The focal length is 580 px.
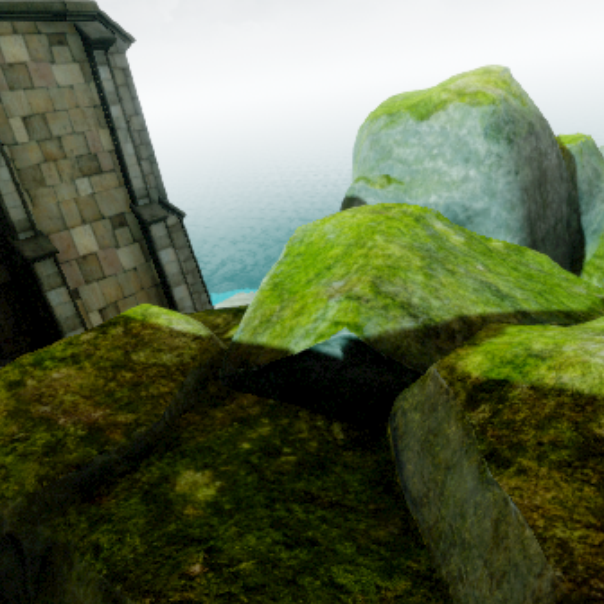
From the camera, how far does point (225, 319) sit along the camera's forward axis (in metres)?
5.49

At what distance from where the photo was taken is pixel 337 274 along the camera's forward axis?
154 inches

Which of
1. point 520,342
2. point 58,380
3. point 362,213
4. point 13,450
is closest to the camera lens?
point 520,342

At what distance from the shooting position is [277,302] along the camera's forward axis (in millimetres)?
3949

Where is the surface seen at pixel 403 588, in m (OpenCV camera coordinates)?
(0.39, 1.11, 2.05)

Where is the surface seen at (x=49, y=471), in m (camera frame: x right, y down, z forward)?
(-1.23, 0.85, 2.89)

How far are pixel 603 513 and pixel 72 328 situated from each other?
16720 mm

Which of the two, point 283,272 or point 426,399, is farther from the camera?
point 283,272

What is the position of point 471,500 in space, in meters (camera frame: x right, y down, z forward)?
(0.63, 0.73, 1.99)

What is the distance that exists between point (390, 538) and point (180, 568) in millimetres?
894

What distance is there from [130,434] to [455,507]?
1.81m

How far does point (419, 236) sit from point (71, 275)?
14.7 metres

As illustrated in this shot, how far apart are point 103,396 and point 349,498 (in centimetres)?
161

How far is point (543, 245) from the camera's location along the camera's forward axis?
7.00m

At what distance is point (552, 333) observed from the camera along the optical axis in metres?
2.63

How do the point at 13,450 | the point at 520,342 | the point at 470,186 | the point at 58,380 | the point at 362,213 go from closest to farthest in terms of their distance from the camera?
the point at 520,342 < the point at 13,450 < the point at 58,380 < the point at 362,213 < the point at 470,186

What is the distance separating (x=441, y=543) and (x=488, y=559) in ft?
1.17

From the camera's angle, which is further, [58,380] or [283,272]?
[283,272]

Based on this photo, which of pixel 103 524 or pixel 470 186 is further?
pixel 470 186

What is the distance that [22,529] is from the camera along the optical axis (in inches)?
109

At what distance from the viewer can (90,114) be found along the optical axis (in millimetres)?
17556

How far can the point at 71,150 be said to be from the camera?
1718 cm

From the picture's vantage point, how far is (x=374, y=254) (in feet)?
12.9
